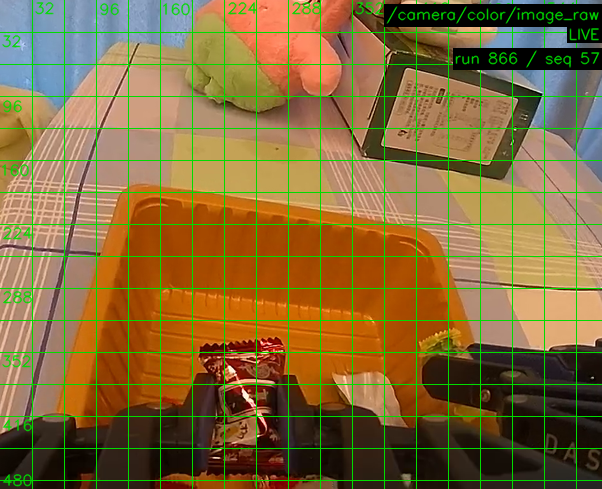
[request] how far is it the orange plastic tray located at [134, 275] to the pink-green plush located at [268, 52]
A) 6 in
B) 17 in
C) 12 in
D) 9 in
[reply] C) 12 in
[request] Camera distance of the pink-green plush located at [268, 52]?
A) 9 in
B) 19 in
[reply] B) 19 in
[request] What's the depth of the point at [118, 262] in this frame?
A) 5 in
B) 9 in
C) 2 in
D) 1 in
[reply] B) 9 in
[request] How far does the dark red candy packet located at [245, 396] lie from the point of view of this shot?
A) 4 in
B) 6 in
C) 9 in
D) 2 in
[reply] B) 6 in
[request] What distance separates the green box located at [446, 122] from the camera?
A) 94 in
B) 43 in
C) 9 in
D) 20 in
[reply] D) 20 in
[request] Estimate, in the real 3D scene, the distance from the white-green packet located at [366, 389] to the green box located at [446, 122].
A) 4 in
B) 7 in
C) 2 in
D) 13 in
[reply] D) 13 in
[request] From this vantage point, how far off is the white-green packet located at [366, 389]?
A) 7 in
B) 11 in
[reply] B) 11 in
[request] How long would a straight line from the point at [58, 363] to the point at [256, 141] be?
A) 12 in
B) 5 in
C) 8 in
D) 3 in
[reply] A) 12 in
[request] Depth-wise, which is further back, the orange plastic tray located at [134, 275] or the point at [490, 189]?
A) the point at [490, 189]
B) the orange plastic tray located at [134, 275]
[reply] A) the point at [490, 189]
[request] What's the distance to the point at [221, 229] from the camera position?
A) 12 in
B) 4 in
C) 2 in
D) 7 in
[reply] A) 12 in
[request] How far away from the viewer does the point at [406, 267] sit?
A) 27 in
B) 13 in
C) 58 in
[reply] B) 13 in
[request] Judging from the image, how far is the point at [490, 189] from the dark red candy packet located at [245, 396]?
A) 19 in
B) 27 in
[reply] A) 19 in
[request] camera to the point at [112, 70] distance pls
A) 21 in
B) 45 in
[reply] A) 21 in
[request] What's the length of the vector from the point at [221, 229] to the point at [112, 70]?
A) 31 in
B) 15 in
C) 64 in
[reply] B) 15 in
